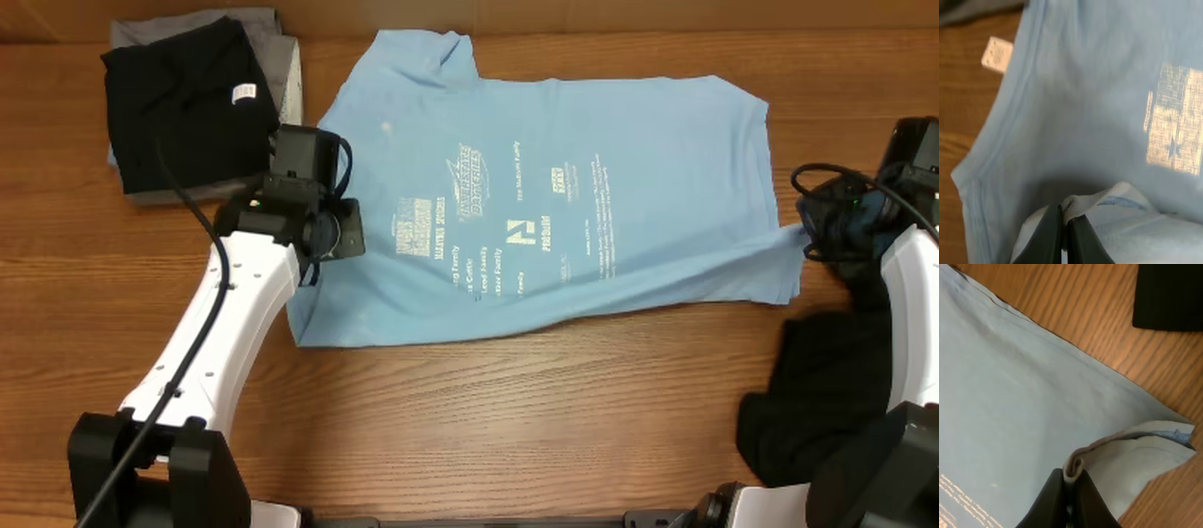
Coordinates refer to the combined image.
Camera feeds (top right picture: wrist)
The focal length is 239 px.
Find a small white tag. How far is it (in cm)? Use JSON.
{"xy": [996, 54], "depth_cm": 21.3}
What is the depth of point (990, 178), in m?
0.21
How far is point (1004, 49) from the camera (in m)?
0.21
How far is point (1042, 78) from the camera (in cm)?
21.3
